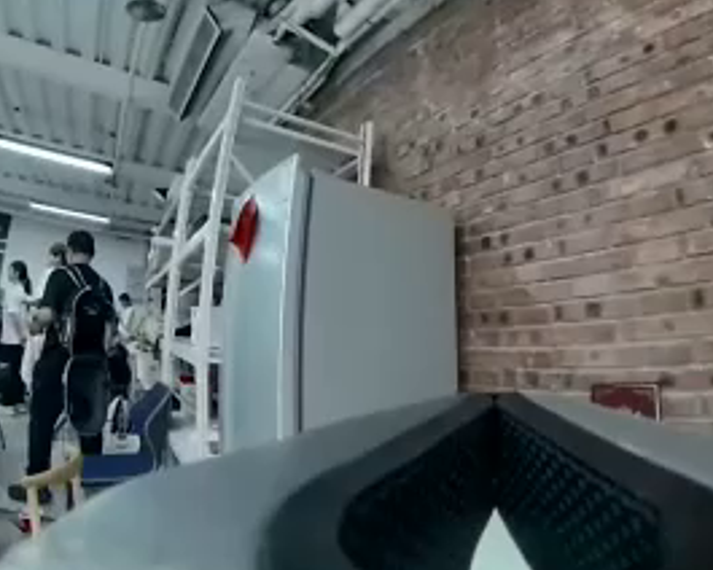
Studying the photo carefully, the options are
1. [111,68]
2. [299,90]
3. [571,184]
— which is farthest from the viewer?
[111,68]

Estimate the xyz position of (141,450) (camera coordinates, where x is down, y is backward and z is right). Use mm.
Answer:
(820, -2002, -1058)

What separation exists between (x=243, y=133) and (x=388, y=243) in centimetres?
87.7

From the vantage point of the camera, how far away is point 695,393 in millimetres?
664

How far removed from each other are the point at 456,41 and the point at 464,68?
6.33 inches

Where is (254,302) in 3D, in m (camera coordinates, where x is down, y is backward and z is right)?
(0.047, -1.074, -0.257)

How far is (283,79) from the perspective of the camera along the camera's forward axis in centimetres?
226.0

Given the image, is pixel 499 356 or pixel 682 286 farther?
pixel 499 356

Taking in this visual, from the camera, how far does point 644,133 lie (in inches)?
29.33

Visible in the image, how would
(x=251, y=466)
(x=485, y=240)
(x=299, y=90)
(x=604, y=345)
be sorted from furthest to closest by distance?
(x=299, y=90) > (x=485, y=240) > (x=604, y=345) > (x=251, y=466)

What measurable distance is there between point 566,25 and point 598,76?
9.37 inches

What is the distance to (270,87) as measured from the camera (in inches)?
92.49

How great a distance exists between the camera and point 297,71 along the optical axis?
215.7 cm

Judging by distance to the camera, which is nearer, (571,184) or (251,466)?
(251,466)

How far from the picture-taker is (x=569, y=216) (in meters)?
0.94

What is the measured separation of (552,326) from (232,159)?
3.897 ft

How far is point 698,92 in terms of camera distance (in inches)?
24.38

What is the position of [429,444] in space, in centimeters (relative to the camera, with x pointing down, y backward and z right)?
(3.8, -9.6, 1.6)

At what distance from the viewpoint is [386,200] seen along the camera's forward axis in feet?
3.58

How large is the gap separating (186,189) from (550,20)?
6.218ft

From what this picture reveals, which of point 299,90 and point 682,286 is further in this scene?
point 299,90

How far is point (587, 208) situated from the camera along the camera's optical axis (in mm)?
889

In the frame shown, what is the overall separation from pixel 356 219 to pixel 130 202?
3682mm
